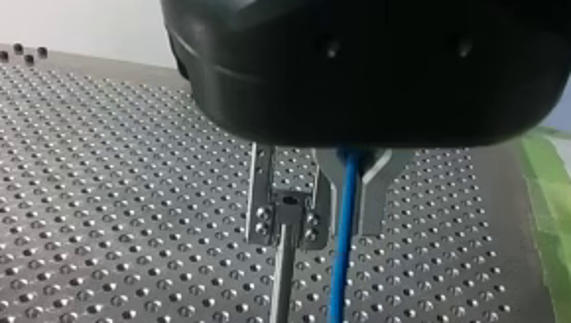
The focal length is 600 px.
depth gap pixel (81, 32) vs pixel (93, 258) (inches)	32
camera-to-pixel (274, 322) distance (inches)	10
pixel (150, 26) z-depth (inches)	45
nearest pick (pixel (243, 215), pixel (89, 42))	pixel (243, 215)
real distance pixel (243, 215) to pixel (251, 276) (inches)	3
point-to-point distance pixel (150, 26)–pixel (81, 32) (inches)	6
